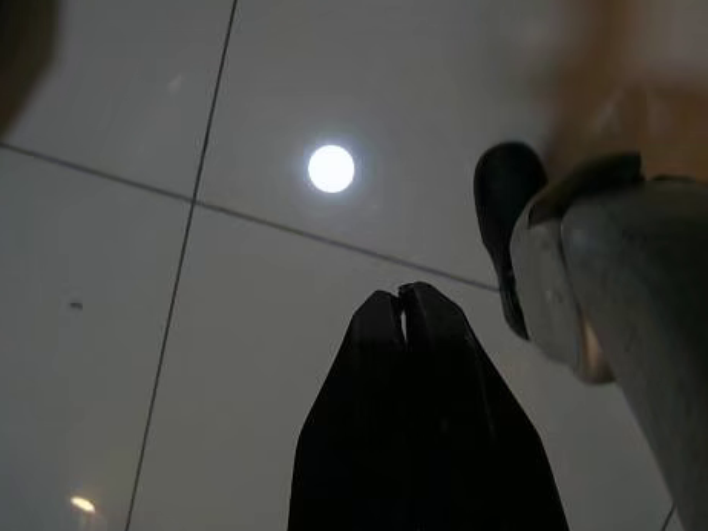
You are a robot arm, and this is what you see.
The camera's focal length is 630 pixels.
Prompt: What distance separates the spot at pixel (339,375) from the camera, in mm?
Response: That's 83 mm.

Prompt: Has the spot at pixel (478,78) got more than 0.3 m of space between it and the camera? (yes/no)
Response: yes

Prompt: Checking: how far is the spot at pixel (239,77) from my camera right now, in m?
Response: I'd estimate 0.592 m.

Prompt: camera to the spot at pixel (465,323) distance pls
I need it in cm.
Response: The camera is 8.7 cm from the spot at pixel (465,323).

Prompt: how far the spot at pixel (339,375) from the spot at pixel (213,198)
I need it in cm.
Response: 57.7 cm

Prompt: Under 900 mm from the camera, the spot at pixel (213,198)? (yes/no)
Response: yes

